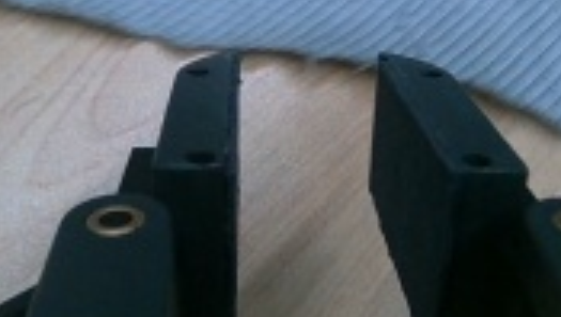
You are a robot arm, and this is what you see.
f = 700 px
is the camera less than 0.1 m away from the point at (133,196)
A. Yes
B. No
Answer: A. Yes
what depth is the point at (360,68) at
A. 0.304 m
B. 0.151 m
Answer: B. 0.151 m
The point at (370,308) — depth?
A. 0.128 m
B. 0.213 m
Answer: A. 0.128 m
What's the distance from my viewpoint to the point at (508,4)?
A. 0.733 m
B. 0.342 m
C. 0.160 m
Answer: C. 0.160 m
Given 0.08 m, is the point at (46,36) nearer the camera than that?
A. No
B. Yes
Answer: A. No
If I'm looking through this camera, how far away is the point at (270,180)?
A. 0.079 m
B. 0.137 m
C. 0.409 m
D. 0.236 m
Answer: B. 0.137 m
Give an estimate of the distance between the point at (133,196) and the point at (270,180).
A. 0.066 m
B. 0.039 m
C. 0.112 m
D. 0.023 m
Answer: A. 0.066 m
